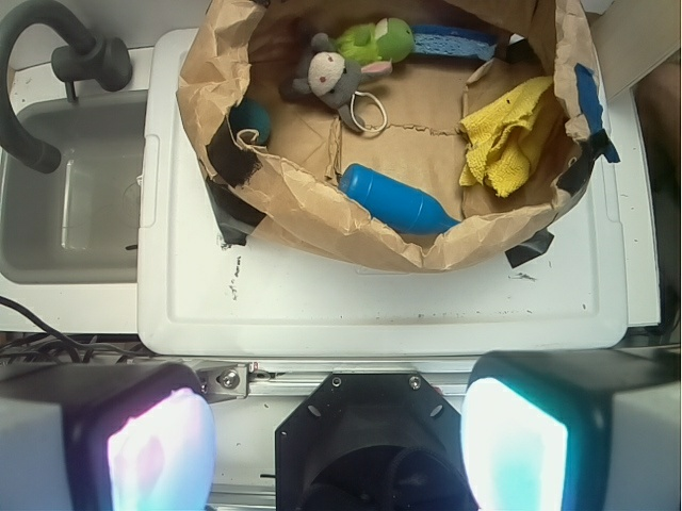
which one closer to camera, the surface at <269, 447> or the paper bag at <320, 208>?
The paper bag at <320, 208>
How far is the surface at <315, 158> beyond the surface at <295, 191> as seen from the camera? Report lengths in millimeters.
~122mm
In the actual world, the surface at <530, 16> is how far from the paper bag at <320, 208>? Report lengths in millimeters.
~213mm
